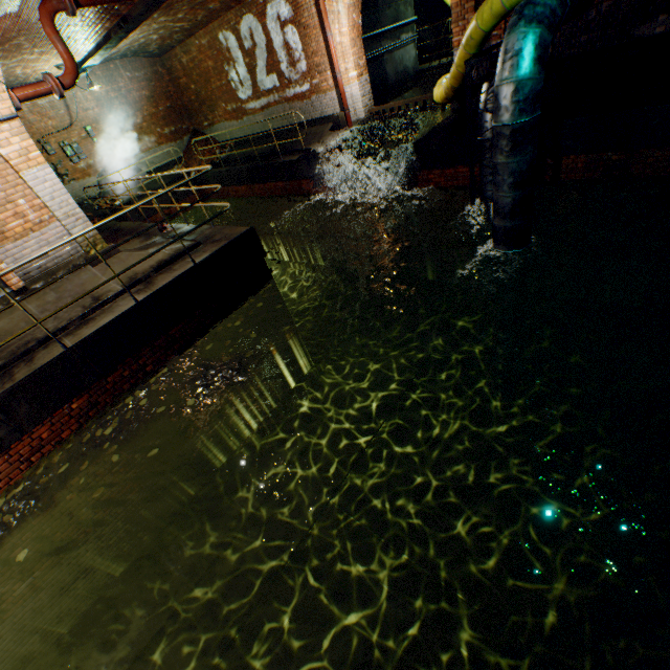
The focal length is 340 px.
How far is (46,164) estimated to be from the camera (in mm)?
6059

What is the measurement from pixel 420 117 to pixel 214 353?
967 centimetres

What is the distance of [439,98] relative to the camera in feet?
26.9

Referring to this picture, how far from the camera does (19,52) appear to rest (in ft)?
30.2

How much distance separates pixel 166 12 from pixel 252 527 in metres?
15.2

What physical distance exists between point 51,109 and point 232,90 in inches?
278

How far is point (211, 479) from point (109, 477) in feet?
7.23

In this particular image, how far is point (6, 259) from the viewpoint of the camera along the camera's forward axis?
20.0ft

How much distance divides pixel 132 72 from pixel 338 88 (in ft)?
33.9

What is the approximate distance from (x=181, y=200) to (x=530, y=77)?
49.0 ft

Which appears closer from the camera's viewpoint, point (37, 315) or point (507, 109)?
point (507, 109)

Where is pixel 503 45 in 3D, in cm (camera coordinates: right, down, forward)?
(223, -384, 445)

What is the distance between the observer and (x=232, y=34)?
12398 millimetres

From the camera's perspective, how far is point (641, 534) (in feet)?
18.2

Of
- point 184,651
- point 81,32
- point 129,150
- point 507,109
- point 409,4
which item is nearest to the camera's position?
point 507,109

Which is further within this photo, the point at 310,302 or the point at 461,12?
the point at 310,302

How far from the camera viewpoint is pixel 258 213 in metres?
14.8

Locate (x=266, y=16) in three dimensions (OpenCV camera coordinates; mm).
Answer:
(-2293, -10660, 11203)

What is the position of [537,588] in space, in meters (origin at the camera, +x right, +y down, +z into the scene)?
(3.37, 4.22, 5.57)

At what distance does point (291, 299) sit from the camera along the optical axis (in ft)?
47.5

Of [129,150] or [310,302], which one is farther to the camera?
[129,150]

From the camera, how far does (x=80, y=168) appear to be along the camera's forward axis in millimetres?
14242

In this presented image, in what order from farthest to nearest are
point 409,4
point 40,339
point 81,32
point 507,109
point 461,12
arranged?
point 409,4 → point 81,32 → point 461,12 → point 40,339 → point 507,109
